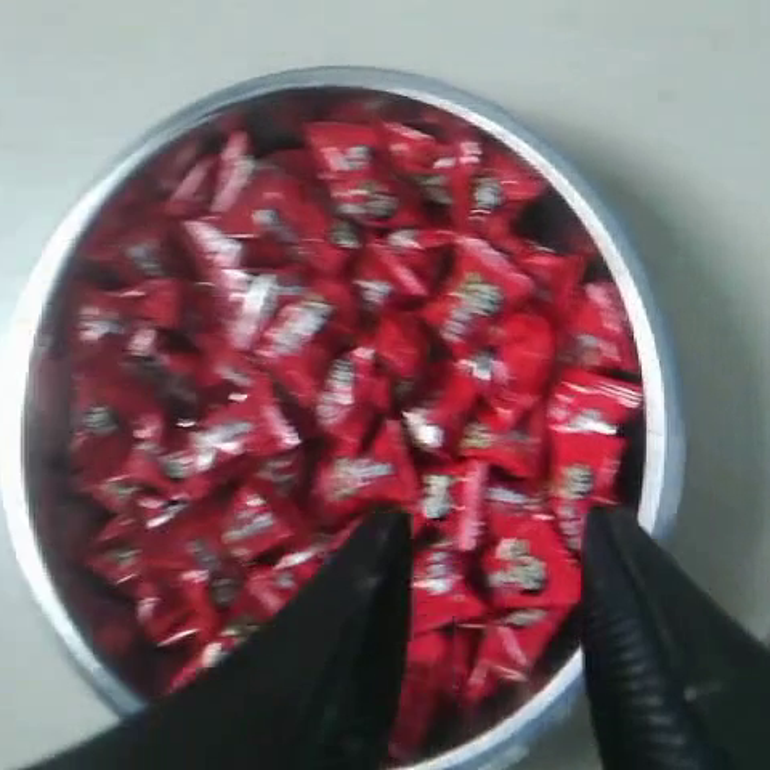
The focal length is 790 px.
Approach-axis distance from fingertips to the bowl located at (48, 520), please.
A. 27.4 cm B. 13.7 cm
B

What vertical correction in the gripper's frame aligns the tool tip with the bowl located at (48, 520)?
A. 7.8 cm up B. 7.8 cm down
B

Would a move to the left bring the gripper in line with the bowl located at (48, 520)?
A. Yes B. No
A

